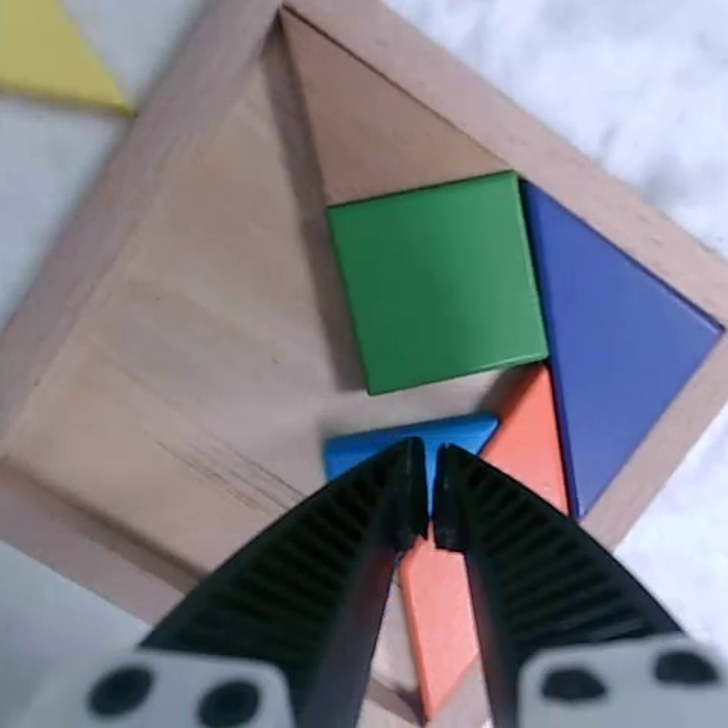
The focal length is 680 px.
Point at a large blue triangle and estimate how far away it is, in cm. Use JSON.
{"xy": [619, 340], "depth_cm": 12.9}
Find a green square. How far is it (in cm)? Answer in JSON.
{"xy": [437, 279], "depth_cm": 12.4}
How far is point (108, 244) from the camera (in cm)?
12.5
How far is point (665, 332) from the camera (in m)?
0.129
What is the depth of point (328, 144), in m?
0.125
